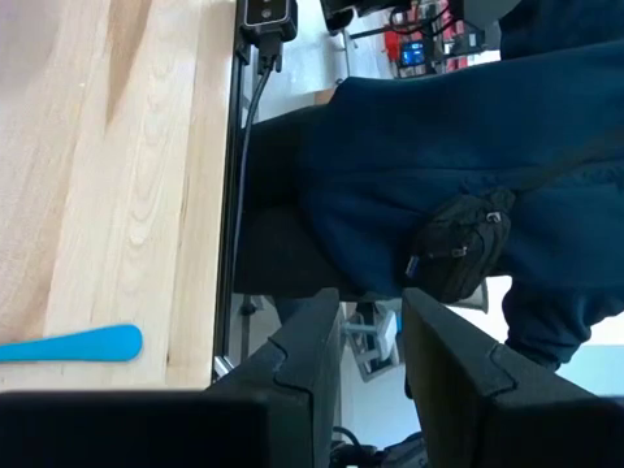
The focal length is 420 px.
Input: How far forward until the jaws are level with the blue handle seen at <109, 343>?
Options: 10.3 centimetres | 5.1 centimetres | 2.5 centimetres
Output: 10.3 centimetres
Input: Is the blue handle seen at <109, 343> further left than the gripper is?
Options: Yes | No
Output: Yes
